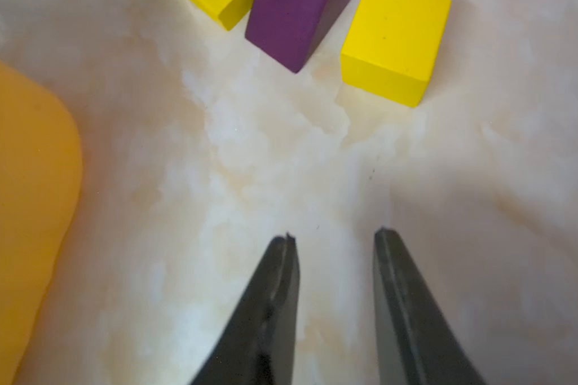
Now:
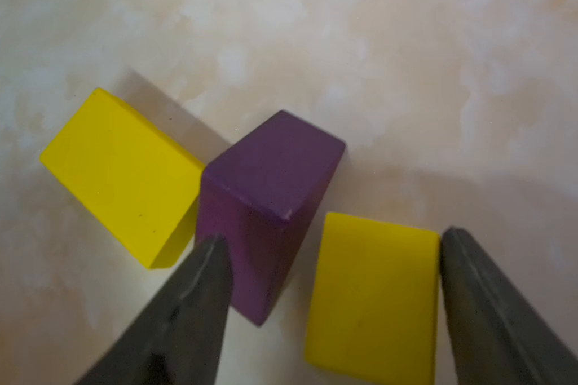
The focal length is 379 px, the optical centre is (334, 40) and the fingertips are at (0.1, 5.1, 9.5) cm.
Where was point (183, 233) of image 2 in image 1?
[244, 0]
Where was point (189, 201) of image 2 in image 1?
out of view
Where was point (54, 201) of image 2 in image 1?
out of view
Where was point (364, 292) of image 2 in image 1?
[388, 22]
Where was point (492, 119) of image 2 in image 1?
out of view
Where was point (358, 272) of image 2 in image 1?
[388, 10]
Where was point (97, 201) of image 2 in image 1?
out of view
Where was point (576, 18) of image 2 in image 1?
out of view
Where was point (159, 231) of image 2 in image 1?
out of view
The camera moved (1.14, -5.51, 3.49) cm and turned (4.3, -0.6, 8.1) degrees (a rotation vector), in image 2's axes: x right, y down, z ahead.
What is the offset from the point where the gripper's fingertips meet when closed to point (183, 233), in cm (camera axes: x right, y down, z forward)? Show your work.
In image 1: (244, 0)
Lens distortion: small, but non-square pixels can throw off triangulation
Estimated depth: about 12.2 cm
Right of the camera: about -4.8 cm
Down from the camera: about 5.8 cm
Offset = (right, down, depth) - fingertips = (-4.8, 5.8, 12.2) - (0.1, 5.1, 9.5) = (-4.9, 0.7, 2.7) cm
Is that point where the fingertips would close? no
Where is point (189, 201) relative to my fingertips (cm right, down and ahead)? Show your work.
In image 1: out of view, so can't triangulate
Estimated depth: about 12.0 cm
Right of the camera: about -4.6 cm
Down from the camera: about 4.8 cm
Offset = (right, down, depth) - fingertips = (-4.6, 4.8, 12.0) - (0.1, 5.1, 9.5) = (-4.7, -0.3, 2.5) cm
Is that point where the fingertips would close? no
